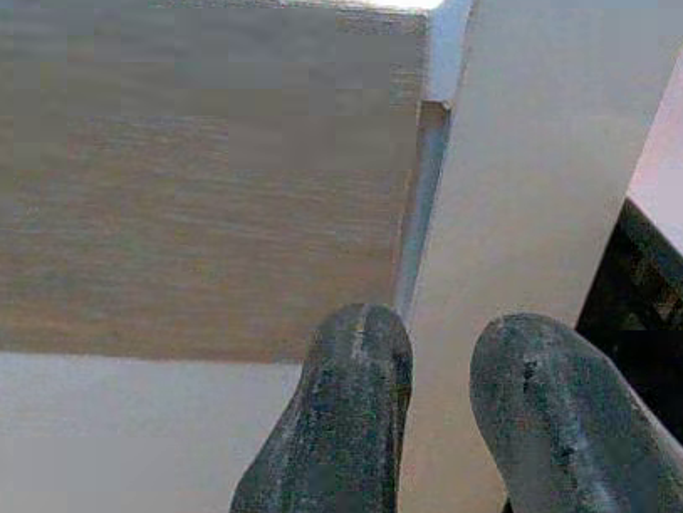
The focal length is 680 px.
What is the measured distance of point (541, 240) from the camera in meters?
0.333

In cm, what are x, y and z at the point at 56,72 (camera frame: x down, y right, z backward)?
(-7.2, -11.2, -27.4)

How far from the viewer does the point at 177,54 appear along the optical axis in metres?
0.272

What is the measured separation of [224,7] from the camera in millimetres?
265

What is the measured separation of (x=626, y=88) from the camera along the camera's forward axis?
29.2 cm

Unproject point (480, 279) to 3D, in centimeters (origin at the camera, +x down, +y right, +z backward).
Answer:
(1.2, 7.2, -34.3)

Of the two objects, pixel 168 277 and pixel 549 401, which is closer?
pixel 549 401

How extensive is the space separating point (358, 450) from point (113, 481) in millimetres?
409

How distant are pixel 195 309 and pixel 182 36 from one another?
13.4 centimetres

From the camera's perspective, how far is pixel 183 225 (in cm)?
31.3

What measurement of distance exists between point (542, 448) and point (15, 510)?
459 millimetres

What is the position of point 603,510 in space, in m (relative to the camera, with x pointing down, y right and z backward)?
(0.023, 0.024, -0.058)

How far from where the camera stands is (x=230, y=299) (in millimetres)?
340

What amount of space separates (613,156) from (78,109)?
23.7cm

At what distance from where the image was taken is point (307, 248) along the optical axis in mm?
324

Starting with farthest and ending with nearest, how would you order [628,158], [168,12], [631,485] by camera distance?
[628,158], [168,12], [631,485]

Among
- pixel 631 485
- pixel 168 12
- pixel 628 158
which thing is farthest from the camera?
pixel 628 158

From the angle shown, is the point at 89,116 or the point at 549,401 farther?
the point at 89,116

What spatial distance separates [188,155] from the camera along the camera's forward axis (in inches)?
11.57

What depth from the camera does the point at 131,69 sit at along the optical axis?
0.274m

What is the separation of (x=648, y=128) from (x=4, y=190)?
0.289 m

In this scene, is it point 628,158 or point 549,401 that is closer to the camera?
point 549,401

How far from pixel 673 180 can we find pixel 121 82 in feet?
0.967
